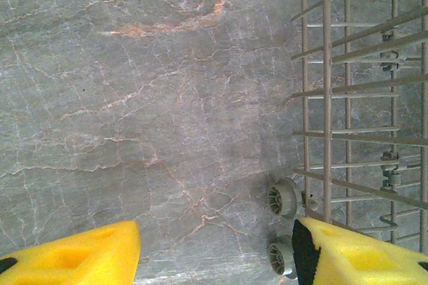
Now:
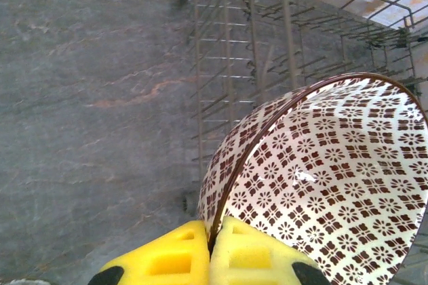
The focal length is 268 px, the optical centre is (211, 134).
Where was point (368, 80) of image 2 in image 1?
moved
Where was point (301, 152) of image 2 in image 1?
out of view
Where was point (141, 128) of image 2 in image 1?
[198, 75]
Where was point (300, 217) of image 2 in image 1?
out of view
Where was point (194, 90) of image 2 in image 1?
[282, 8]
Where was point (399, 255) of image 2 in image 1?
out of view
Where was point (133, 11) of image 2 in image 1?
out of view
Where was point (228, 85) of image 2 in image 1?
[335, 0]
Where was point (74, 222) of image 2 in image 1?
hidden
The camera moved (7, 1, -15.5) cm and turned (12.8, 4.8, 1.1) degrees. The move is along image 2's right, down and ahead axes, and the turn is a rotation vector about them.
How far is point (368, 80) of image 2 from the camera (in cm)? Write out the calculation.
In image 1: it moved, so can't triangulate
Estimated depth ≈ 9.5 cm
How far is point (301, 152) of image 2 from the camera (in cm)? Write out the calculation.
In image 1: out of view, so can't triangulate
Estimated depth ≈ 15.0 cm
